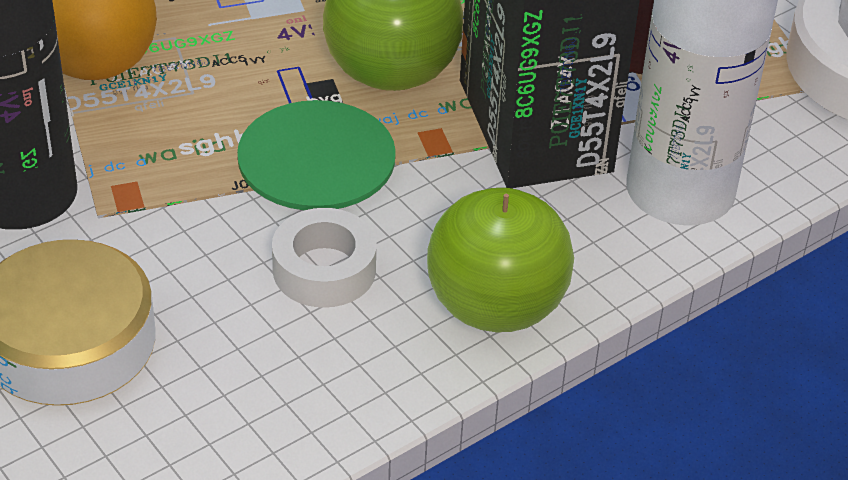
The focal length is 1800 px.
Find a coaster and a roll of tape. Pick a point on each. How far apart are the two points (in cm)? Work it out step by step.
Coaster: pixel (316, 155), depth ≈ 98.4 cm
Roll of tape: pixel (324, 279), depth ≈ 90.0 cm
Gap in the image plane ≈ 6.7 cm
Depth gap = 98.4 - 90.0 = 8.4 cm
Distance = sqrt(gap in the image plane^2 + depth gap^2) = sqrt(6.7^2 + 8.4^2) = 10.7 cm
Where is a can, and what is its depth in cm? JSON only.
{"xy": [72, 322], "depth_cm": 85.1}
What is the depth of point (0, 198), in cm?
92.8
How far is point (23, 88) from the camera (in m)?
0.883
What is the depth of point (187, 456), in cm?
84.1
